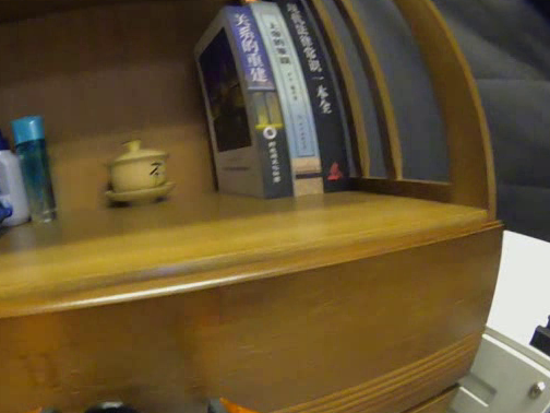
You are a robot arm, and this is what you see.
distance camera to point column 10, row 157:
0.337 meters.
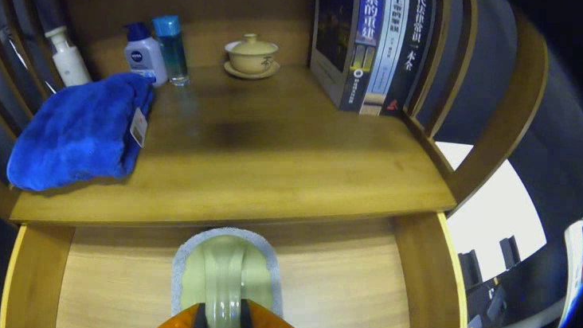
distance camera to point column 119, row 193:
0.225 meters.
